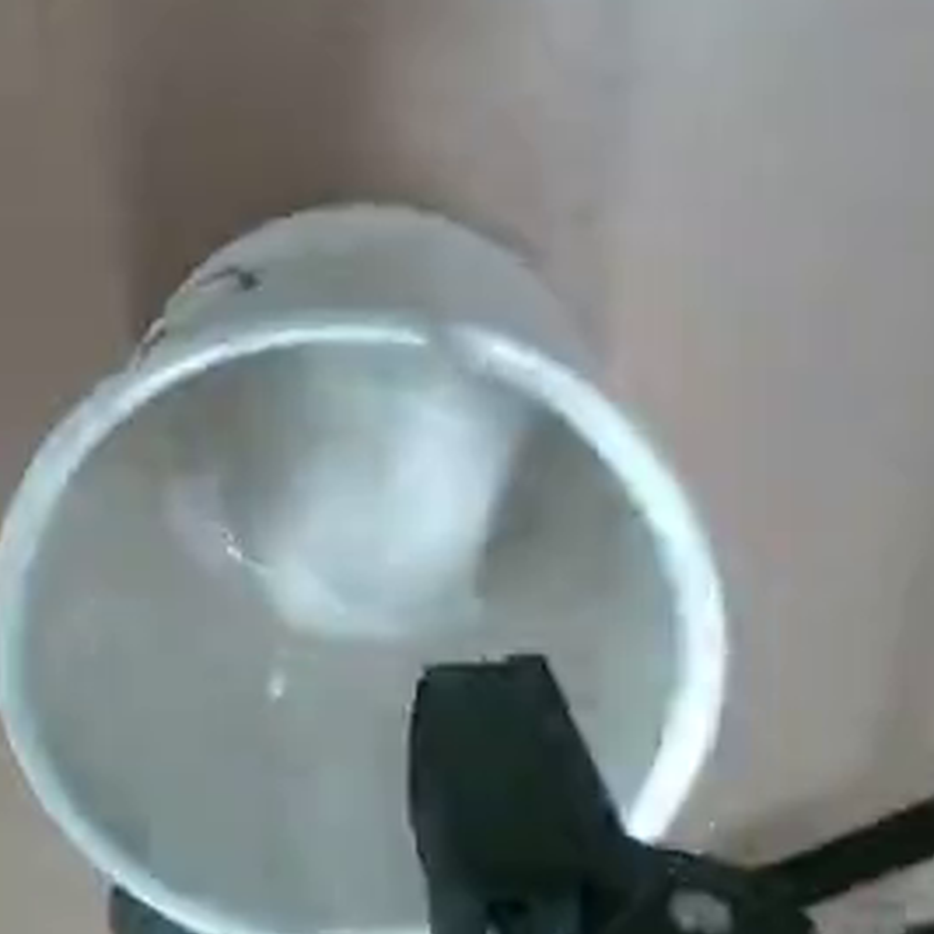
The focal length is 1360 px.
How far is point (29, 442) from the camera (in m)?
0.264
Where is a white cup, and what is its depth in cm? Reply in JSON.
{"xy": [204, 648], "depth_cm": 23.7}
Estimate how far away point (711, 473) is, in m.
0.253
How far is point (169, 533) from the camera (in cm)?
25.5
